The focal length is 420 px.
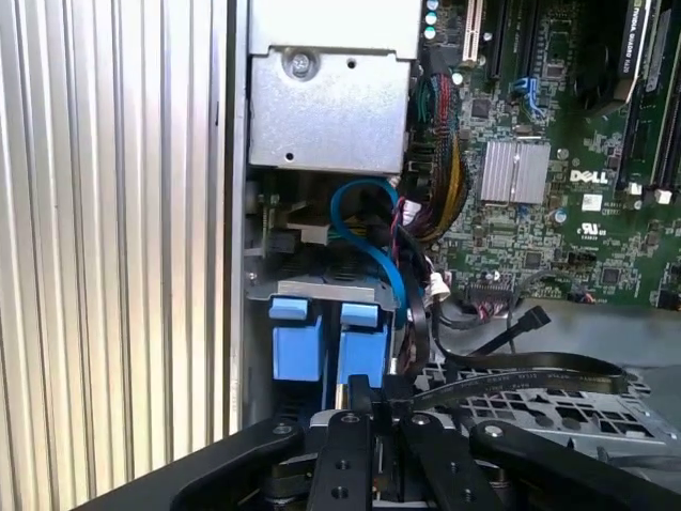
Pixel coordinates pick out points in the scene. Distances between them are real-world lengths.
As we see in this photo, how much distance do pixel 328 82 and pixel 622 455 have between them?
0.246 metres

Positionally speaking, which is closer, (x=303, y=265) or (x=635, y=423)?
(x=303, y=265)

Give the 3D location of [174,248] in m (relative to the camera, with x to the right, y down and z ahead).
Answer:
(-0.140, -0.006, 0.357)

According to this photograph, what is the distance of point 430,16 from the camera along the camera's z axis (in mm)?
282

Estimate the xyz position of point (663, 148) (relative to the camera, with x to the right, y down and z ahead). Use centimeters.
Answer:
(20.8, -6.9, 26.9)

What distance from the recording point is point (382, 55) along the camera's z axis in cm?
16.2

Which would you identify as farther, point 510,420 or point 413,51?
point 510,420

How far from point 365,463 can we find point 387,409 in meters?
0.047

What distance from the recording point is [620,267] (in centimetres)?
30.9

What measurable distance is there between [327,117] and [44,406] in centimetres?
40.7

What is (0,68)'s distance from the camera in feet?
1.129

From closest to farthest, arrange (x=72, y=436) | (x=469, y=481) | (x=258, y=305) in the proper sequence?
1. (x=469, y=481)
2. (x=258, y=305)
3. (x=72, y=436)

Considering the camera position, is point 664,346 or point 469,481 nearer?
point 469,481

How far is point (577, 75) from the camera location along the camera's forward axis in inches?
10.48

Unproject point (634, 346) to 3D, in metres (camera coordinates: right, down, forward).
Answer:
(0.234, 0.073, 0.331)

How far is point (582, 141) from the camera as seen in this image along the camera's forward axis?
0.968 feet

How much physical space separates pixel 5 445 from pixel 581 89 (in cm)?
57.2

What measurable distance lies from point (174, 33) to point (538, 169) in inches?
11.50

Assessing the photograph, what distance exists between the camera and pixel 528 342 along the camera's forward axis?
0.338 m

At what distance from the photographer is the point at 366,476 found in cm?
8.5

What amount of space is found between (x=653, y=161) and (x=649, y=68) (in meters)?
0.061

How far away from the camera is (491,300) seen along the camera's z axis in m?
0.317

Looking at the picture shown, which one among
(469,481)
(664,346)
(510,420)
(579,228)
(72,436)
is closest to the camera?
(469,481)
